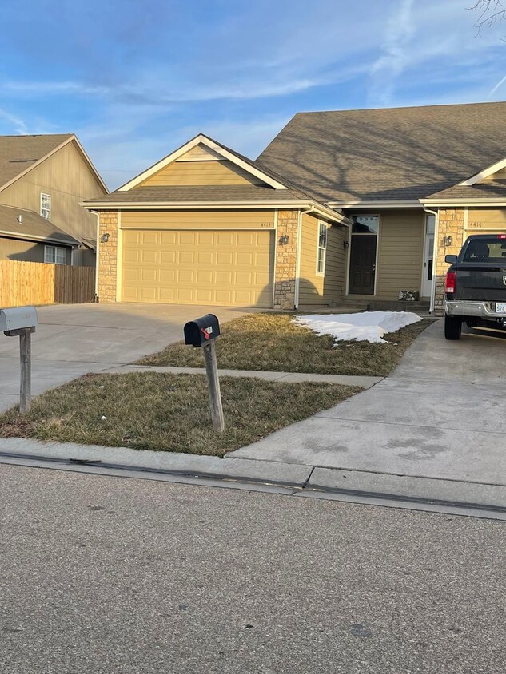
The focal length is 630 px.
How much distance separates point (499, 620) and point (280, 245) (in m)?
15.5

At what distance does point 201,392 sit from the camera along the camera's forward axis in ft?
25.9

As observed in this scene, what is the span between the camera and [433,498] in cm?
476

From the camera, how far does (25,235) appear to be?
26.2m

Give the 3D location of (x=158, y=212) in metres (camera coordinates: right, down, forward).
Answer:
(-2.86, -3.79, 19.06)

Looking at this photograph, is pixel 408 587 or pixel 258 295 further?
pixel 258 295

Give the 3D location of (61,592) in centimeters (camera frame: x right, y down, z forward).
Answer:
(-97, 129, 319)

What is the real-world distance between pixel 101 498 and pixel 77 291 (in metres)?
21.1

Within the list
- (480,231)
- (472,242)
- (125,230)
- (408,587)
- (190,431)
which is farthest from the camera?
(125,230)

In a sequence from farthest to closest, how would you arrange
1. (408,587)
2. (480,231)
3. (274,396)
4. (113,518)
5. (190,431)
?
(480,231) > (274,396) > (190,431) > (113,518) > (408,587)

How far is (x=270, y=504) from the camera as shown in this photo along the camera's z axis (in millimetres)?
4598

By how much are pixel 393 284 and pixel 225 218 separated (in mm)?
6140

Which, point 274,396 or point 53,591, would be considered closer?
point 53,591

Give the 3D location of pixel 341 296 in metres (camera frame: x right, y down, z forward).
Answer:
(3.04, -1.38, 21.55)

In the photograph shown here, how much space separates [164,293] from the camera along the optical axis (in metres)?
19.2

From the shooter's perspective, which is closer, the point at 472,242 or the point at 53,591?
the point at 53,591

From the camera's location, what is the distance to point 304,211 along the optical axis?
17.7m

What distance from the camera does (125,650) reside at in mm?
2686

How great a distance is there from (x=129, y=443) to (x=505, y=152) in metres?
18.8

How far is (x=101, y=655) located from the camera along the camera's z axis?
8.68 ft

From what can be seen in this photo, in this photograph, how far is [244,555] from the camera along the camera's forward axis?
369cm

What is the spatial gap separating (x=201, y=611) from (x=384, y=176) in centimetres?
1990

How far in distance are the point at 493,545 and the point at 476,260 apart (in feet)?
27.2
